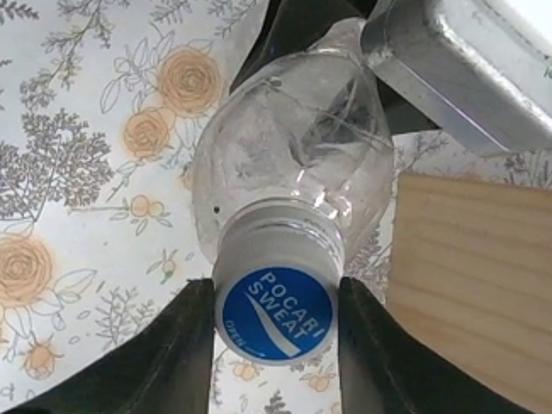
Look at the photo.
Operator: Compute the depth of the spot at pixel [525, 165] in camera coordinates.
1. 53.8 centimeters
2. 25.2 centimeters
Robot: 1
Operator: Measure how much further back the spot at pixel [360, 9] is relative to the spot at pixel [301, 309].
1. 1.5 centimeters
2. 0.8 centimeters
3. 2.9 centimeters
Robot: 3
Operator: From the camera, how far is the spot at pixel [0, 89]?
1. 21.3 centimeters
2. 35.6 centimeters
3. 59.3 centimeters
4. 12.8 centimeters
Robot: 2
